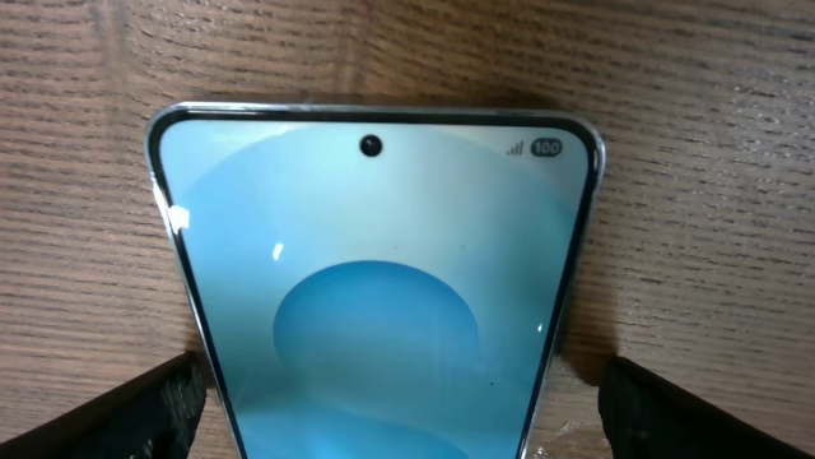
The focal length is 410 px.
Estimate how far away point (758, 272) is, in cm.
8.4
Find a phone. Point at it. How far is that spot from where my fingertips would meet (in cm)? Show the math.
Where the fingertips would meet: pixel (404, 376), depth ≈ 9.5 cm
Phone: pixel (377, 223), depth ≈ 7.2 cm
Ahead = object depth - fingertip depth = 7.2 - 9.5 = -2.3 cm
Right of the fingertips ≈ -0.4 cm
Down from the fingertips ≈ -3.5 cm
Distance = √(ahead² + right² + down²) = √((-2.3)² + (-0.4)² + (-3.5)²) = 4.2 cm
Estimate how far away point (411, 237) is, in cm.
7.3
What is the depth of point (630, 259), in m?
0.08
